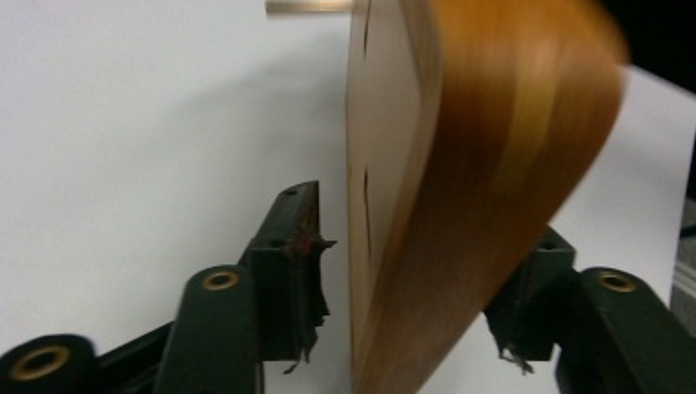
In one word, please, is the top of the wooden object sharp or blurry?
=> Blurry
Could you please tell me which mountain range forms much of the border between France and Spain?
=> The Pyrenees
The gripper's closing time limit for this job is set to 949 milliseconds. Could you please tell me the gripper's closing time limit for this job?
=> The closing time limit is 949 milliseconds.
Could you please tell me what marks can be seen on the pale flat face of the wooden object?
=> Thin dark slits
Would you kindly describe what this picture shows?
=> A wooden object with a pale flat face stands between the dark, worn jaws of a gripper, above a white surface.
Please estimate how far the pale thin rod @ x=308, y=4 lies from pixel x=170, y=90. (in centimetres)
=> About 10.2 centimeters.
